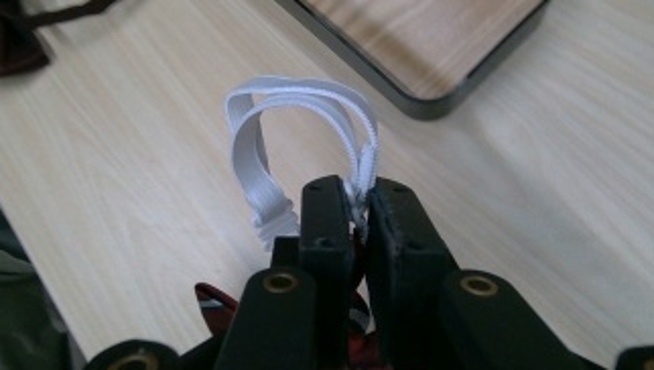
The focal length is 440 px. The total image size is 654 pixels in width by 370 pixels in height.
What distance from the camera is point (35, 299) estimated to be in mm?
336

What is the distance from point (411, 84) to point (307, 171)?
0.073 m

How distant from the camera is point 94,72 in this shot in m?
0.294

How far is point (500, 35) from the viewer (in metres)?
0.230

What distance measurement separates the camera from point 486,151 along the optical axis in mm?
230

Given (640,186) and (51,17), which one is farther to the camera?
(51,17)

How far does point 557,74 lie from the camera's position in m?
0.230

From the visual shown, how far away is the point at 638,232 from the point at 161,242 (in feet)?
0.810

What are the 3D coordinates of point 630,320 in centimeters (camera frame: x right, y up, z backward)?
(13.6, -6.1, -20.3)

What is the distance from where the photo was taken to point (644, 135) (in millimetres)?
216

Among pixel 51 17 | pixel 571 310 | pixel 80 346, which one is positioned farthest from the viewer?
pixel 51 17

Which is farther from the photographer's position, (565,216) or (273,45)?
(273,45)

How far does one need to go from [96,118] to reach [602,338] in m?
0.310

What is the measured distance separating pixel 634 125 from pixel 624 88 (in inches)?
0.76

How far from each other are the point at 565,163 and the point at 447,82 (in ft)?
0.230

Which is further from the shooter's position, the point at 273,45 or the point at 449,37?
the point at 273,45

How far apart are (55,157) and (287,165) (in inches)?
6.38

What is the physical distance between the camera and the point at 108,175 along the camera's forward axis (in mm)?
274

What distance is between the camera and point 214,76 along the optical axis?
10.74 inches

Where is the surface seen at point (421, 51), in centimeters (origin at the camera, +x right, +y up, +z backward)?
(5.0, 7.1, -23.7)

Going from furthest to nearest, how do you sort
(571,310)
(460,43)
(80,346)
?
(80,346), (460,43), (571,310)

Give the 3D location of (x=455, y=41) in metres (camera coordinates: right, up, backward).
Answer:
(0.068, 0.076, -0.234)

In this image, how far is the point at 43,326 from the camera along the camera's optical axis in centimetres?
32.3
